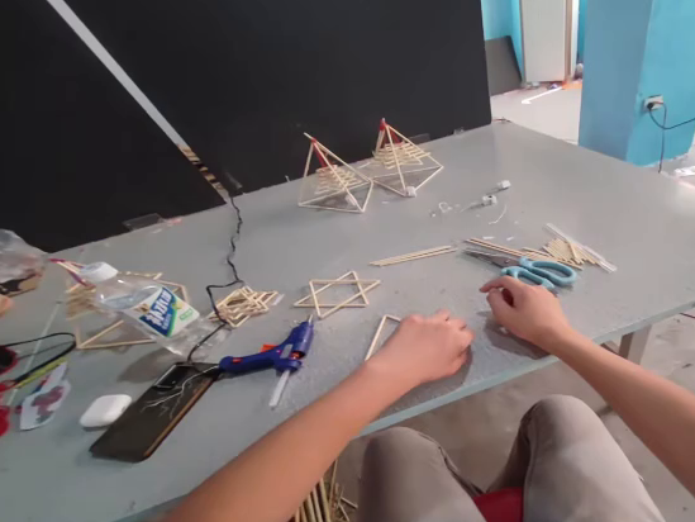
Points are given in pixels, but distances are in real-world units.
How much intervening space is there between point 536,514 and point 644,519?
0.147 meters

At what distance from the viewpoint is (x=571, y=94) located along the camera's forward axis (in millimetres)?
3673

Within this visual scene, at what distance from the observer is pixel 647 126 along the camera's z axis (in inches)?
80.35

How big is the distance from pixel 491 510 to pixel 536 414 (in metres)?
0.226

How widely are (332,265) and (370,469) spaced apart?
0.471 meters

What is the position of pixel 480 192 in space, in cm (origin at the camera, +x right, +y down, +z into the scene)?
(28.0, -19.4, 88.7)

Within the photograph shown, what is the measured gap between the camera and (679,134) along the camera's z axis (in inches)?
83.89

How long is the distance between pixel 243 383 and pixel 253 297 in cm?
21.7

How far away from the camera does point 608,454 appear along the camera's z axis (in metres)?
0.485

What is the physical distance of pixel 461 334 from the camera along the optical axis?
42.6cm

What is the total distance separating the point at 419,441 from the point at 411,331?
40.4cm

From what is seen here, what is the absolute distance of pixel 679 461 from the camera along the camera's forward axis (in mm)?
237

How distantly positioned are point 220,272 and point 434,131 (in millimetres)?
786

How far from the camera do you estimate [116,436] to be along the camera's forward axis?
0.566 metres

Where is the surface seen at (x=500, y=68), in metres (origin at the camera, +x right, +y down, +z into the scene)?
(1.502, -2.436, 4.271)

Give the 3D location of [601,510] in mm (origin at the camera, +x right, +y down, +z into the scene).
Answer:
(319, 431, 410)

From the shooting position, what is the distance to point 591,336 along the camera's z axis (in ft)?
1.406

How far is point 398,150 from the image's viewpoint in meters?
0.995
